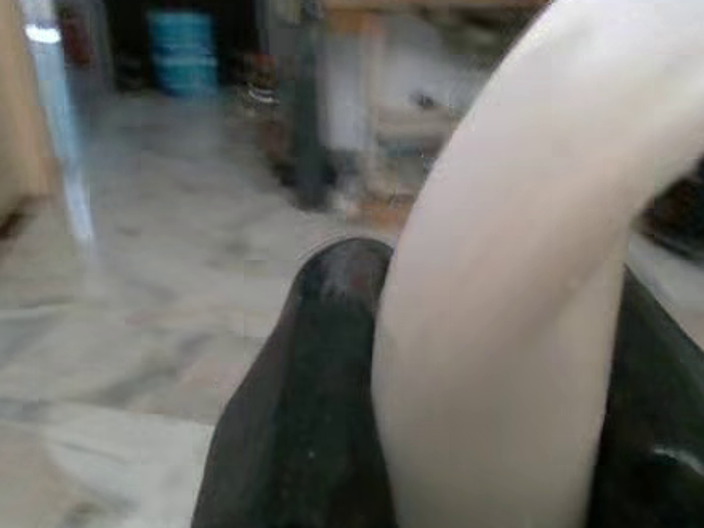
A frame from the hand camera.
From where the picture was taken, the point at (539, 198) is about 2.6 inches away.
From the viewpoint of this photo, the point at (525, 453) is 2.3 inches away.
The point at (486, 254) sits 2.6 inches from the camera.
